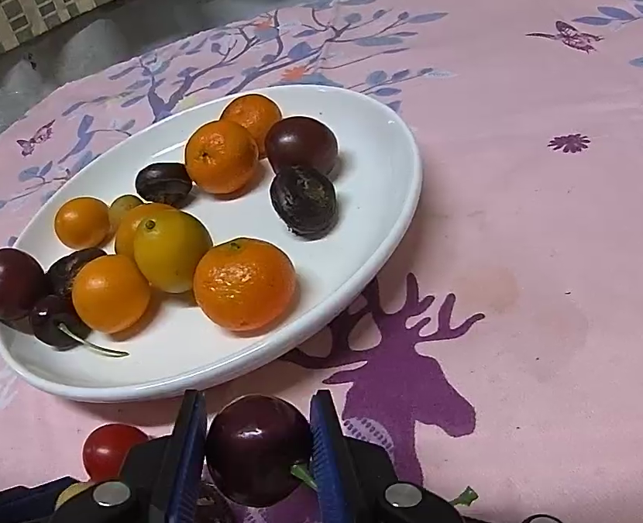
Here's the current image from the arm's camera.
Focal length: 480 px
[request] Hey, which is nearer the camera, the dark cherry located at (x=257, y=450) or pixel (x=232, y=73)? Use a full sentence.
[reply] Of the dark cherry located at (x=257, y=450) and pixel (x=232, y=73), the lower depth value goes to the dark cherry located at (x=257, y=450).
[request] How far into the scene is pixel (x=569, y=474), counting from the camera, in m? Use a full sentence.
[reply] Along the camera's viewing axis, pixel (x=569, y=474) is 0.13 meters out.
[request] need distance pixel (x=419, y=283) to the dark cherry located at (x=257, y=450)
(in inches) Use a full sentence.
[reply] The distance separating pixel (x=419, y=283) and the dark cherry located at (x=257, y=450) is roughly 5 inches.
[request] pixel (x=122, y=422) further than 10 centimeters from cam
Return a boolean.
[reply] true
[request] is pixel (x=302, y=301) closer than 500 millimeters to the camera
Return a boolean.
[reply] true
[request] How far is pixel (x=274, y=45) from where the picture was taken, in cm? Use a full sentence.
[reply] The distance between the lens and pixel (x=274, y=45) is 48 centimeters.
